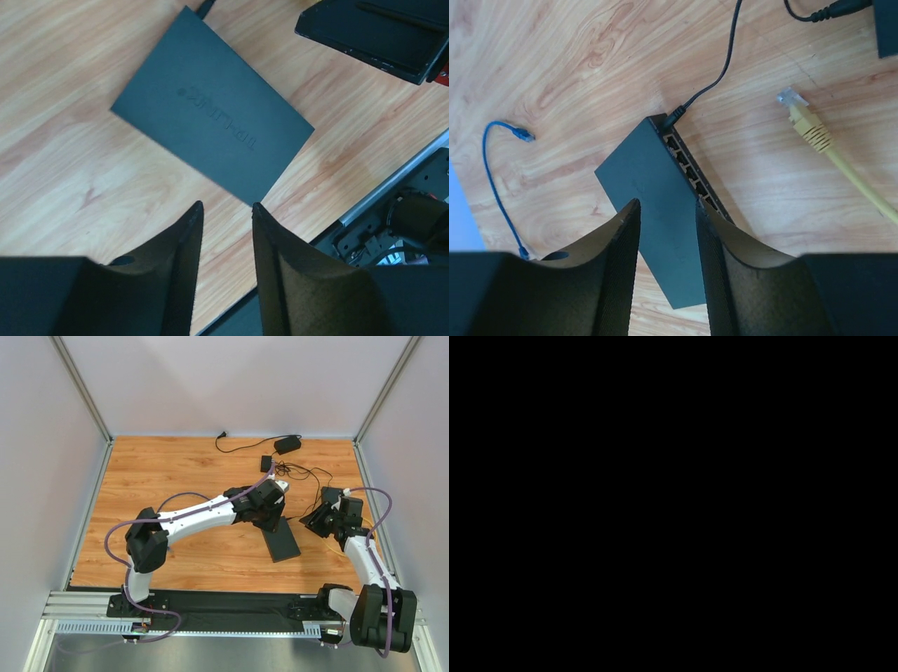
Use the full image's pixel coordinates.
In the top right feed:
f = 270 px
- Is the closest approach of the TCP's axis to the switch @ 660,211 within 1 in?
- Nope.
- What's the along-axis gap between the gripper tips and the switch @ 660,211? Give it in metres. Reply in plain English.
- The forward offset of the switch @ 660,211 from the gripper's fingertips along the approach axis is 0.042 m.
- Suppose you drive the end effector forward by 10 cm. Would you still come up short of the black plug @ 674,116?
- Nope.
